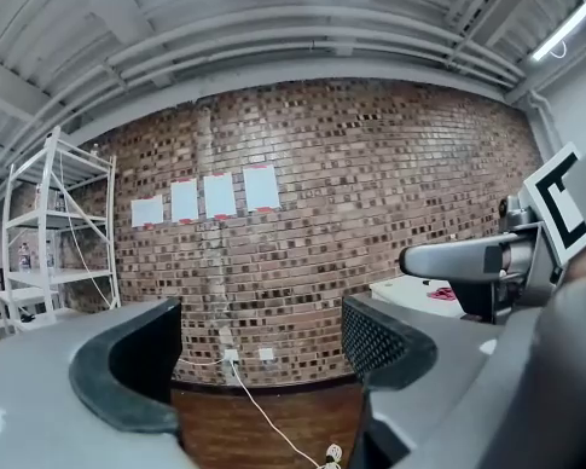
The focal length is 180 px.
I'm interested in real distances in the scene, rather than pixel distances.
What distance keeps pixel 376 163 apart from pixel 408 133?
1.510ft

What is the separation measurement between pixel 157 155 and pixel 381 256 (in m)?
1.815

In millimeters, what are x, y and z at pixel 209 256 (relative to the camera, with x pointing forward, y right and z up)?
(1130, -544, -158)

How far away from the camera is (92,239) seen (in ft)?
3.426

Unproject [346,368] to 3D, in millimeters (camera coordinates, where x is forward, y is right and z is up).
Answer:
(1197, 406, -962)

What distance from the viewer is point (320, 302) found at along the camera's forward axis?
3.892 feet

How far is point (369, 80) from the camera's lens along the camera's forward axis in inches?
49.34

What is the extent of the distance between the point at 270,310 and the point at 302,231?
55.2 cm

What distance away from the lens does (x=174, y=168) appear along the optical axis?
111.4 centimetres

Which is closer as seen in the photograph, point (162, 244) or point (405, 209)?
point (162, 244)

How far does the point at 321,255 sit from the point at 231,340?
83.8 centimetres

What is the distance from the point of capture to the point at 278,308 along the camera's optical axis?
116.4cm

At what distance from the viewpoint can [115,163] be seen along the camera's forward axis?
40.84 inches

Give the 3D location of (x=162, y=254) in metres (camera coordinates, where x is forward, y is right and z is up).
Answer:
(1.100, -0.912, -0.164)

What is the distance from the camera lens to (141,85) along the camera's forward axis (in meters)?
1.039

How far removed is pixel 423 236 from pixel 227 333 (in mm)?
1533

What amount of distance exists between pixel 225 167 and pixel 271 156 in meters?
0.329

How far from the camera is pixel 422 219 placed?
1.256m

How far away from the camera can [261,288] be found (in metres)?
1.157
